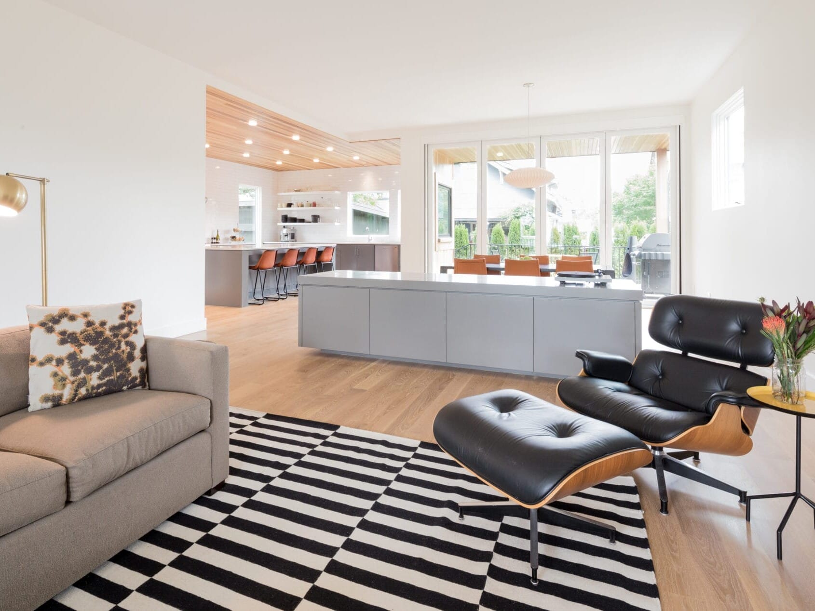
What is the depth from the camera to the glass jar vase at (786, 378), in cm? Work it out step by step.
Edges: (788, 358), (788, 403)
Real size across the view ≈ 14.8 cm
Apparent size = 403 − 358 = 45 px
Focal length ≈ 500 px
Depth = focal length × real size / apparent size = 500 × 14.8 / 45 = 164.4 cm
